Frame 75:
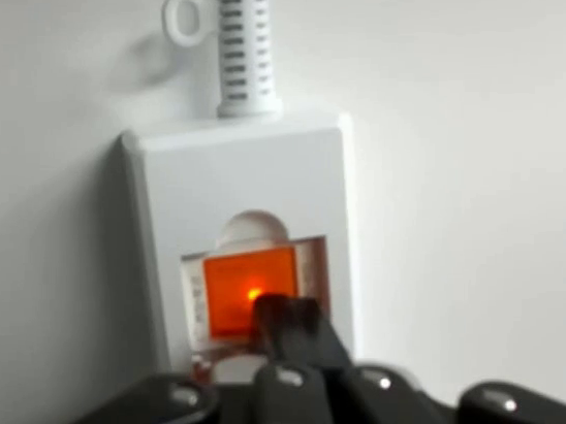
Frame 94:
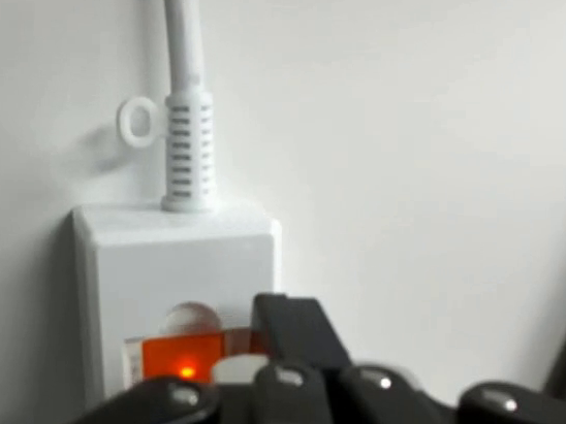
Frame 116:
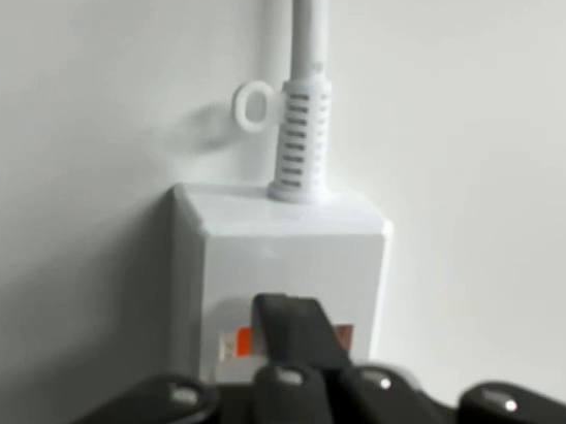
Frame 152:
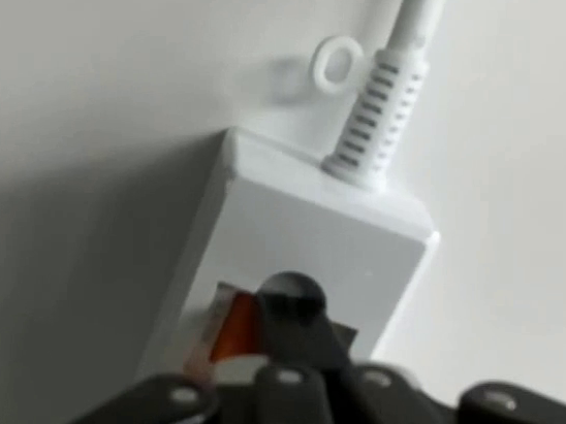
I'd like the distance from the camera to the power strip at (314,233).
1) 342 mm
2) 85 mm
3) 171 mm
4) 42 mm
3)
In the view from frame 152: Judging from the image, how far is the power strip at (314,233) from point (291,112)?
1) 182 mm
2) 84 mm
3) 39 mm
3)
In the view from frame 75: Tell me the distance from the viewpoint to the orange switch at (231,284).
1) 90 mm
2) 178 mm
2)
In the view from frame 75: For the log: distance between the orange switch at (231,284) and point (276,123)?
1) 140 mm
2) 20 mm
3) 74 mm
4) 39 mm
4)
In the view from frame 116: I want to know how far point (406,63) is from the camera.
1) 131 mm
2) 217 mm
2)
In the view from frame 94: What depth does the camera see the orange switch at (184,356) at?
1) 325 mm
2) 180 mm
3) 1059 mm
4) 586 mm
2)
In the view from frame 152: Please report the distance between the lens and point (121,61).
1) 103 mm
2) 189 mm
2)
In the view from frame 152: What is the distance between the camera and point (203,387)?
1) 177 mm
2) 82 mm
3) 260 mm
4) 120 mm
4)
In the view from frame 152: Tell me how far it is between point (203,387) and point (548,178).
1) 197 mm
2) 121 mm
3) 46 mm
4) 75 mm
2)
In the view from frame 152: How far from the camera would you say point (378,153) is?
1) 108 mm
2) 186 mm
2)
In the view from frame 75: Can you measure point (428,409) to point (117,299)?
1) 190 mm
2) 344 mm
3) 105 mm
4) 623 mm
3)
